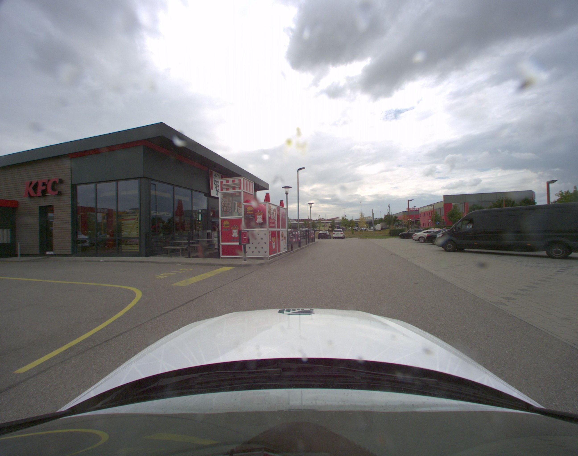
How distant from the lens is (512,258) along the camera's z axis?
10308 mm

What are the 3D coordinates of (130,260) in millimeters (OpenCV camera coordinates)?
(-7628, 1557, 10135)

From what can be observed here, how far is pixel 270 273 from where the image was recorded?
7.21 m

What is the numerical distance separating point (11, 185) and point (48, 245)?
15.0 ft

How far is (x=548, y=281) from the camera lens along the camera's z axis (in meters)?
5.93

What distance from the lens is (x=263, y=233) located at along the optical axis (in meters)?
9.75

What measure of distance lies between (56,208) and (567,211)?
2659cm

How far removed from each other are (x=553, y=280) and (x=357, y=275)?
17.3ft

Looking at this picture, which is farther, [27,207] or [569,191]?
[569,191]

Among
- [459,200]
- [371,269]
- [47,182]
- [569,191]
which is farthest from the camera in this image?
[459,200]

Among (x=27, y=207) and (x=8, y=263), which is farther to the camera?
(x=27, y=207)

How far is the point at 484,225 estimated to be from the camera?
40.7ft

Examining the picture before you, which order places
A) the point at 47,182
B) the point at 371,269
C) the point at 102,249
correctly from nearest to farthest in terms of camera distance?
the point at 371,269, the point at 47,182, the point at 102,249

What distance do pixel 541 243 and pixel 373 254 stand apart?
25.7 feet

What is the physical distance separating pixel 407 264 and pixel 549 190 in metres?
23.7

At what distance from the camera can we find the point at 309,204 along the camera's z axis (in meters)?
22.8

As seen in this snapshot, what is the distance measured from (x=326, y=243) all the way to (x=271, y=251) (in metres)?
12.0

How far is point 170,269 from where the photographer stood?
26.8 ft

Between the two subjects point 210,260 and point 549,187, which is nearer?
point 210,260

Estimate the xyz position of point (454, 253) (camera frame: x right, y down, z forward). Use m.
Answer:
(9.30, 1.55, 12.45)

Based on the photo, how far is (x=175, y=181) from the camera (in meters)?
13.2

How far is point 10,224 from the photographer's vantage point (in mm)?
13202

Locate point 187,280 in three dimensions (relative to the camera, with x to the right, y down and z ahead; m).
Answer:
(-3.11, 1.57, 6.37)
